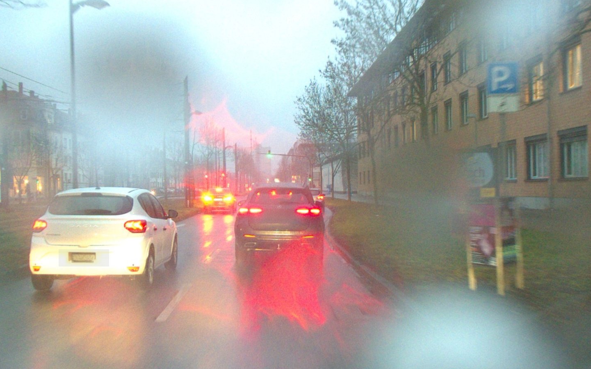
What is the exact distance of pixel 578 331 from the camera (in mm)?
6843

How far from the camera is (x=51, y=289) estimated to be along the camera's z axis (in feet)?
28.9

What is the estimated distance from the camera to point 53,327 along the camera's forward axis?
28.2ft

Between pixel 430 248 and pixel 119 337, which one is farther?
pixel 430 248

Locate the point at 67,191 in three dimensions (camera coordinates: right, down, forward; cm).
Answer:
(-318, 9, 918)

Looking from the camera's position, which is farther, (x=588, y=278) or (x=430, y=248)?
(x=430, y=248)

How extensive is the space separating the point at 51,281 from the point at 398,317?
459cm

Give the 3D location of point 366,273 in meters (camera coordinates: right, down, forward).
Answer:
(1.29, 1.53, 12.00)

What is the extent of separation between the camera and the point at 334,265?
42.0 ft

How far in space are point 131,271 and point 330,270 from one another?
492 cm

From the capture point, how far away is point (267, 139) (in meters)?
13.0

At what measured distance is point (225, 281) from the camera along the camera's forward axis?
1270 cm

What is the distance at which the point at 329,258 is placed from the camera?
42.2 feet

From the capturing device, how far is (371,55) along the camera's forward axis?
23.8 metres

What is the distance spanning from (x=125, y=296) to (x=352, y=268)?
518cm

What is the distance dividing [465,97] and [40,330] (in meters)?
6.31

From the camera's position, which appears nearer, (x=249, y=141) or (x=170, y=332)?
(x=170, y=332)

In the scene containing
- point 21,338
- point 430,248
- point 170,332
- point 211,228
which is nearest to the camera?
point 170,332

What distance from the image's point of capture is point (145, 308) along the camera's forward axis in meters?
8.85

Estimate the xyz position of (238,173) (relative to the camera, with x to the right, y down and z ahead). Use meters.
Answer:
(-1.10, -0.21, 12.83)

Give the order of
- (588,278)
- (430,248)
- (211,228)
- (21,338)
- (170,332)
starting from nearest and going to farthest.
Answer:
(170,332) < (21,338) < (588,278) < (211,228) < (430,248)

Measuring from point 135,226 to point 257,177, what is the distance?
4291 mm

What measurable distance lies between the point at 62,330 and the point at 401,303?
4455 millimetres
